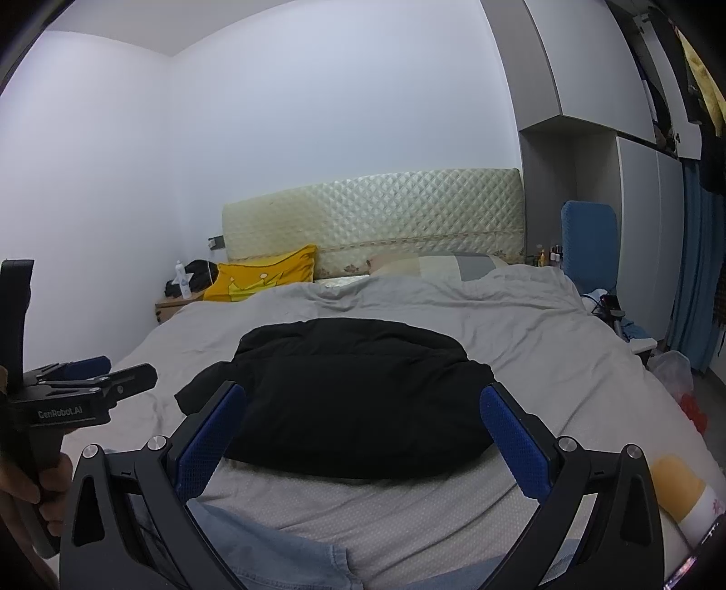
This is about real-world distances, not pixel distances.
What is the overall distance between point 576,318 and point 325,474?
0.804 meters

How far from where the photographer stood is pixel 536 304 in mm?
780

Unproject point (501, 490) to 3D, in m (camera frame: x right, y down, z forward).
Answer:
(0.192, 0.258, 0.282)

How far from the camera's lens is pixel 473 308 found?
2.752 feet

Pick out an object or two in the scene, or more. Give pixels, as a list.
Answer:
- white band (700, 516)

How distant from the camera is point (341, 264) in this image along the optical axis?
1.472 m

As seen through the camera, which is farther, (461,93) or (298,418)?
(461,93)

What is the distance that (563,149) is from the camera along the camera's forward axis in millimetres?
1062

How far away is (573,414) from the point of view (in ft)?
1.208

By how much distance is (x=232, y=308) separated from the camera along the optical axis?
3.471 feet

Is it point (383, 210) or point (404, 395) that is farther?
point (383, 210)

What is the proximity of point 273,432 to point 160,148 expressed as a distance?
2021 mm

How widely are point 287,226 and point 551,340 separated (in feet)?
4.365

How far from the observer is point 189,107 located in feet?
4.234

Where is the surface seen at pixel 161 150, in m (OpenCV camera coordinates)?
(-1.378, -1.044, 1.337)

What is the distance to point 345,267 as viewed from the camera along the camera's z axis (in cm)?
147.2

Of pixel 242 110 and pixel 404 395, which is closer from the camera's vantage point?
pixel 404 395

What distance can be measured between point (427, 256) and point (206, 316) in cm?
98.2
